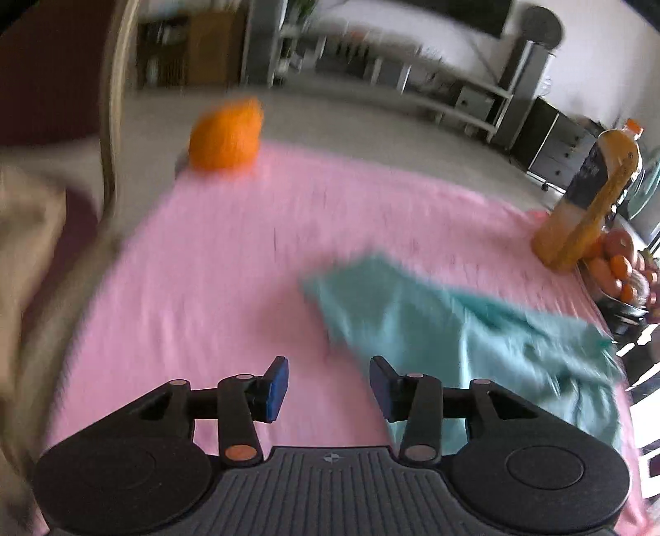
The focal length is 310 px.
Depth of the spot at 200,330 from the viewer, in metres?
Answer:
Looks like 0.234 metres.
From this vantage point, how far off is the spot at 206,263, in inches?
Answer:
Looks like 10.9 inches.
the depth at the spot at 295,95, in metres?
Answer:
Approximately 1.744 metres.
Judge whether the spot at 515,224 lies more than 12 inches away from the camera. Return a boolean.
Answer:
true
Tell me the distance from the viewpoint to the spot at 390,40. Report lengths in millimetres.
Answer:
The camera is 1483 millimetres from the spot at 390,40.
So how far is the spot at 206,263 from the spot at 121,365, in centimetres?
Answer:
Approximately 12.6 centimetres.
